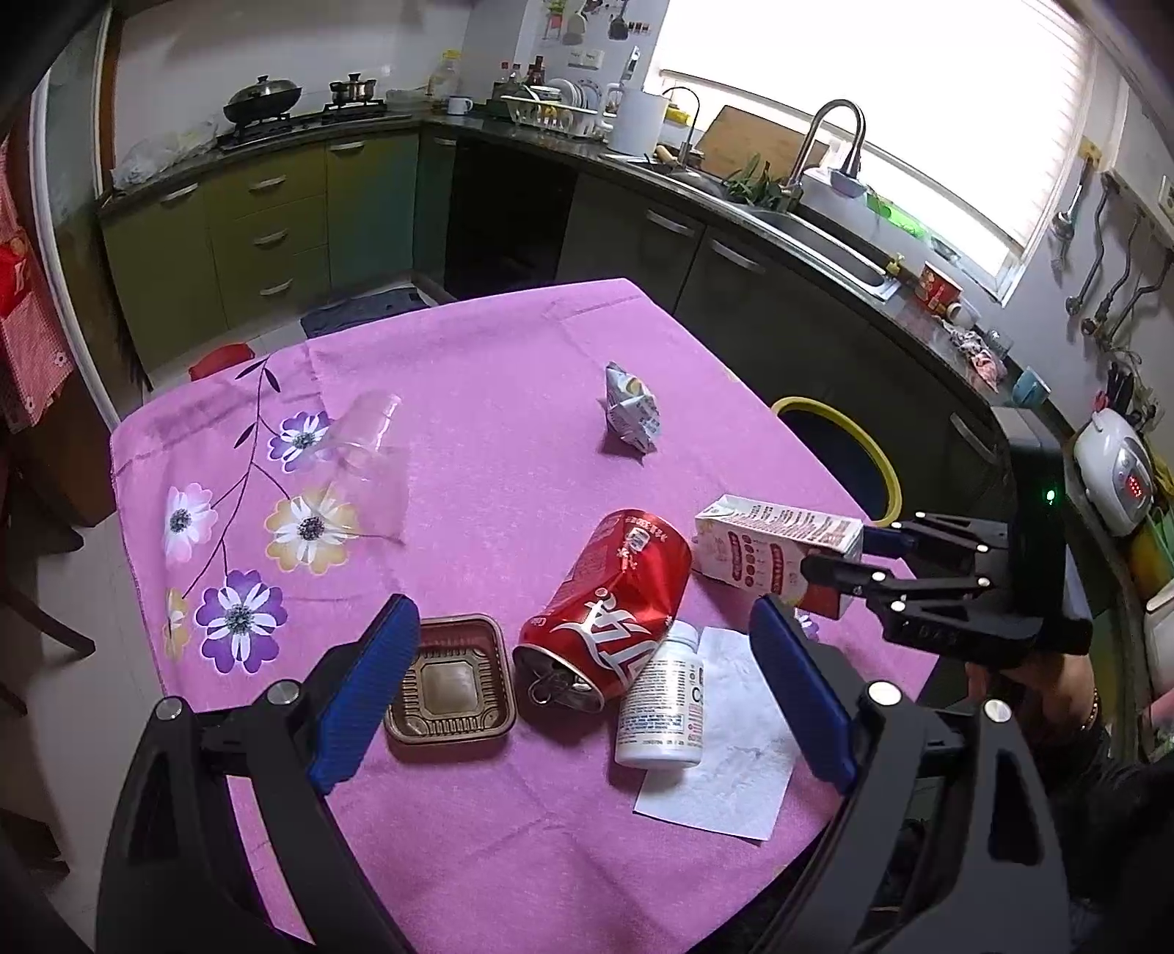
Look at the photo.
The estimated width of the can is 6.1 centimetres.
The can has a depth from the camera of 21.0 centimetres.
